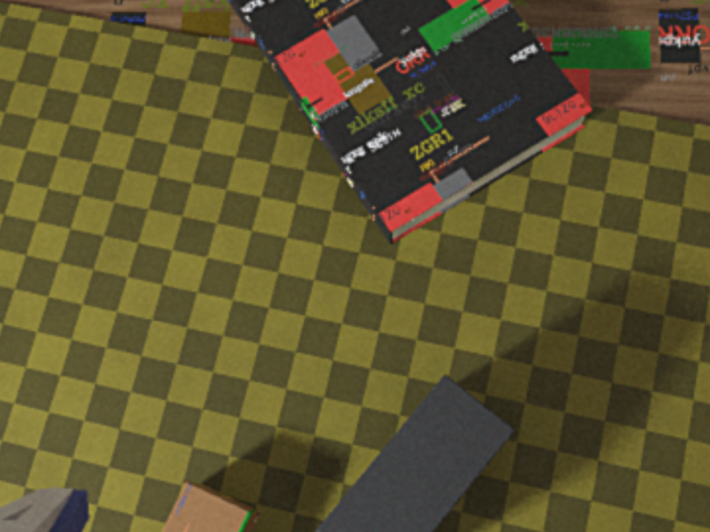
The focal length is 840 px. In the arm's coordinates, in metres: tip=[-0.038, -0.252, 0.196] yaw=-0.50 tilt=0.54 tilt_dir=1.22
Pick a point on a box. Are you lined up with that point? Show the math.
Box: pixel (415, 481)
Spot straight below the gripper: (411, 515)
Offset right in the picture ≈ 0.002 m
Offset up in the picture ≈ 0.016 m
Picture right, in the arm's axes = (cos(yaw), sin(yaw)) = (cos(-0.50), sin(-0.50)) = (0.878, -0.479)
Picture up, in the arm's axes = (-sin(yaw), cos(yaw)) = (0.479, 0.878)
Move = offset right × picture right + offset up × picture up = 0.002 × (0.878, -0.479) + 0.016 × (0.479, 0.878) = (0.009, 0.013) m
Target = tip + move = (-0.038, -0.252) + (0.009, 0.013) = (-0.029, -0.239) m
Length of the move = √(0.009² + 0.013²) = 0.016 m
Lined up (within 0.02 m)? 0.016 < 0.02, so yes
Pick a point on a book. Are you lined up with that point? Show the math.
Book: pixel (403, 54)
Spot straight below the gripper: (411, 515)
Offset right in the picture ≈ -0.003 m
Offset up in the picture ≈ 0.270 m
Picture right, in the arm's axes = (cos(yaw), sin(yaw)) = (cos(-0.50), sin(-0.50)) = (0.878, -0.479)
Picture up, in the arm's axes = (-sin(yaw), cos(yaw)) = (0.479, 0.878)
Move = offset right × picture right + offset up × picture up = -0.003 × (0.878, -0.479) + 0.270 × (0.479, 0.878) = (0.127, 0.238) m
Target = tip + move = (-0.038, -0.252) + (0.127, 0.238) = (0.089, -0.014) m
Length of the move = √(0.127² + 0.238²) = 0.270 m
Lined up (within 0.02 m)? 0.270 ≥ 0.02, so no
